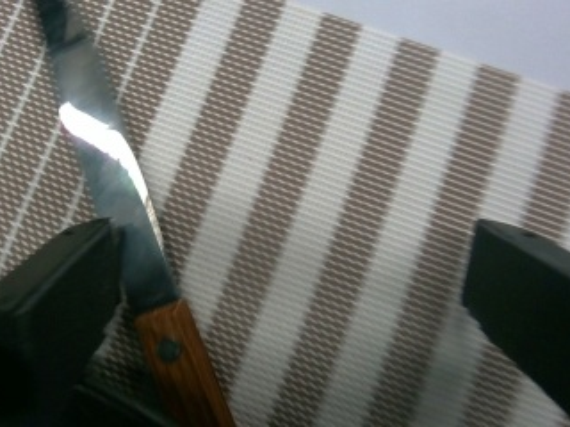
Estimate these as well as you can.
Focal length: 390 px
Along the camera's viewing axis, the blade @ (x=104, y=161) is 0.101 metres out.
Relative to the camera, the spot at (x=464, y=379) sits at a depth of 0.102 metres.
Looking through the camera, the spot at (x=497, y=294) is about 0.081 metres away.
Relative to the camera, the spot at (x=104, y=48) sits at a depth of 0.106 metres.
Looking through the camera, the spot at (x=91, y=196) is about 0.100 metres away.
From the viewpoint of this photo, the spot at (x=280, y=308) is 0.101 metres away.
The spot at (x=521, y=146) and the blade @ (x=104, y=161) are 0.113 metres apart.
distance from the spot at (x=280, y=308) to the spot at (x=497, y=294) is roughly 0.049 metres
